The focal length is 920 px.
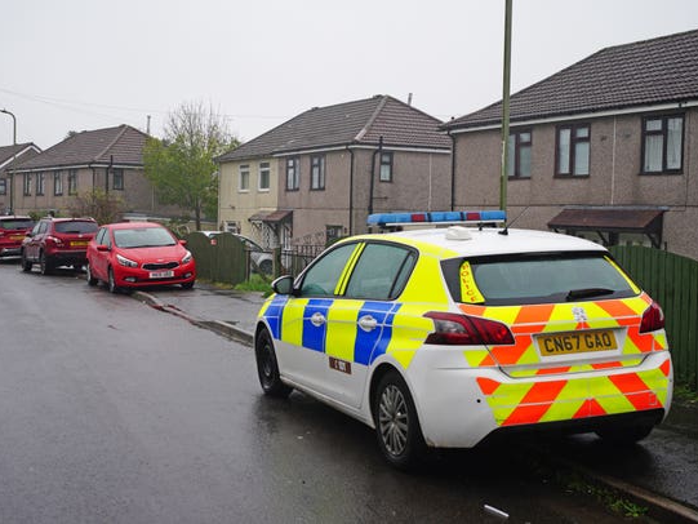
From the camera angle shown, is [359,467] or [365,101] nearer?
[359,467]

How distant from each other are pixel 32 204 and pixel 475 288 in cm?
6391

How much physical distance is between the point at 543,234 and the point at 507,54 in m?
8.39

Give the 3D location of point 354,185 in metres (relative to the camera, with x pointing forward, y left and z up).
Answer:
(35.97, -0.20, 3.00)

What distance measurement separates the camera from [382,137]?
36.7 meters

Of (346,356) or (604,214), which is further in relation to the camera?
(604,214)

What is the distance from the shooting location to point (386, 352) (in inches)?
234

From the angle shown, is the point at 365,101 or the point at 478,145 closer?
the point at 478,145

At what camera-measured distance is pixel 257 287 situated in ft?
65.3

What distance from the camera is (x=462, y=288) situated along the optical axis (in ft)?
18.4

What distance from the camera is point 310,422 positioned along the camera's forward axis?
7417 mm

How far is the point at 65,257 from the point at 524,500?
2239cm

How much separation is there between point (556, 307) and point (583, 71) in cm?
2405

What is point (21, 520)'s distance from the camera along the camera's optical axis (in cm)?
491

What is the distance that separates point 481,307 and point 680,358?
3.97 metres

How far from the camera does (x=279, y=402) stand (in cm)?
821

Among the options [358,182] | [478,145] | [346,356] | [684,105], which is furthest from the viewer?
[358,182]

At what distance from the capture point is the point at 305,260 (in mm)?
17574

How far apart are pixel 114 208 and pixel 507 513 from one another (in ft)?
118

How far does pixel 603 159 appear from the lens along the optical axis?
25.1 m

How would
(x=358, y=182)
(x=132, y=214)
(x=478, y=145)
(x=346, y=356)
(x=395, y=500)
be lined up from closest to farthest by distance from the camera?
(x=395, y=500)
(x=346, y=356)
(x=478, y=145)
(x=358, y=182)
(x=132, y=214)

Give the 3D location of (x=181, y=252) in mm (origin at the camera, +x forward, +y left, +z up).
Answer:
(20544, 3749, 217)

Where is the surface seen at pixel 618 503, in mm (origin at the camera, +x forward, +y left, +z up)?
(5234, -1532, -1374)
